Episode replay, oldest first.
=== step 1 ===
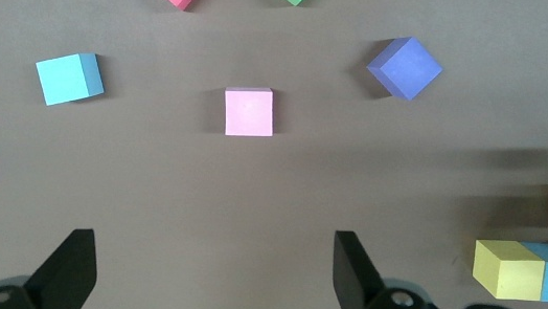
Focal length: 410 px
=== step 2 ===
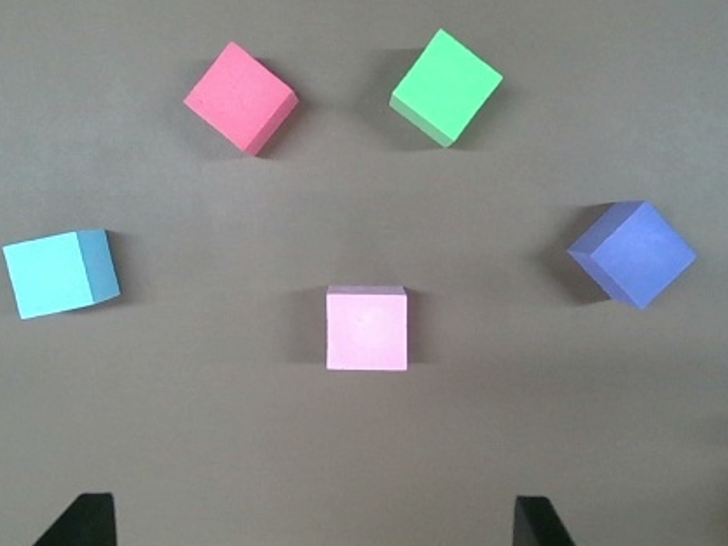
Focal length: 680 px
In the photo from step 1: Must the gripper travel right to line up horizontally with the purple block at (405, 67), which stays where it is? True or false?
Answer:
True
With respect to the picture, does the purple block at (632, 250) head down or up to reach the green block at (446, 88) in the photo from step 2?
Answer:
Up
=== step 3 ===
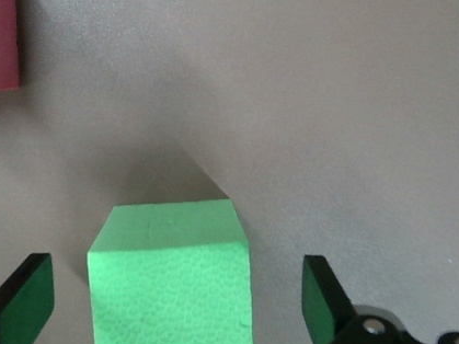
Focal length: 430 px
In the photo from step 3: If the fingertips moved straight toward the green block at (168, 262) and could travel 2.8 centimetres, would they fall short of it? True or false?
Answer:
False
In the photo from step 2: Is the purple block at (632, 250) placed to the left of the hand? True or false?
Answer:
False
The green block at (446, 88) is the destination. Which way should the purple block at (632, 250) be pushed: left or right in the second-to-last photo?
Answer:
Left
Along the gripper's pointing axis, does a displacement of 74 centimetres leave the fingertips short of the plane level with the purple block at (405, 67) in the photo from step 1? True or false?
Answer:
False
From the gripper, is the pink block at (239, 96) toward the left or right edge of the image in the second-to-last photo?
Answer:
Left
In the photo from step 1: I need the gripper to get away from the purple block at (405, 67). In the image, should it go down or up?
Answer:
Down
